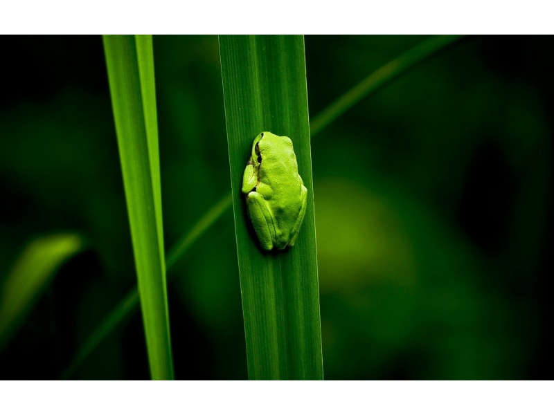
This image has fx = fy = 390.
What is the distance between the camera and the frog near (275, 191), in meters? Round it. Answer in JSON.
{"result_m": 0.10}
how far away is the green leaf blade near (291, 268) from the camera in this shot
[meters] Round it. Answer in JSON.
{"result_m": 0.10}
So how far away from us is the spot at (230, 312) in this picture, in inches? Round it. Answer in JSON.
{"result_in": 6}
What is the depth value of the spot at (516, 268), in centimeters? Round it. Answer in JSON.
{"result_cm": 15}
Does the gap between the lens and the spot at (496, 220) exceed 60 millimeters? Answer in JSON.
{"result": true}
